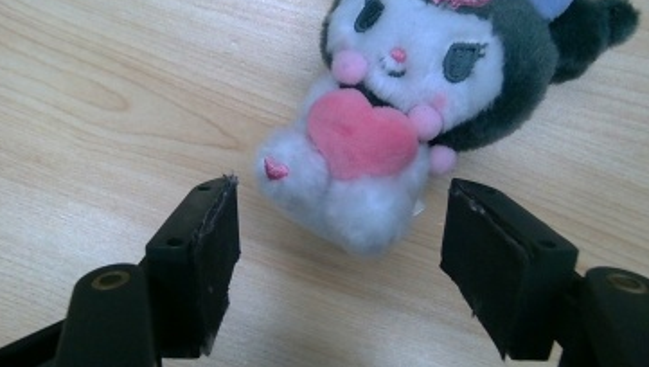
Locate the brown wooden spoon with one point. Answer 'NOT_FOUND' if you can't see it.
NOT_FOUND

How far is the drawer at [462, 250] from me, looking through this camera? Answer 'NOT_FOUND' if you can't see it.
NOT_FOUND

Point to a small plush toy. Answer 'NOT_FOUND' if you can't see it.
[407, 92]

Distance, the spot at [306, 164] to the spot at [441, 236]?
7.4 centimeters

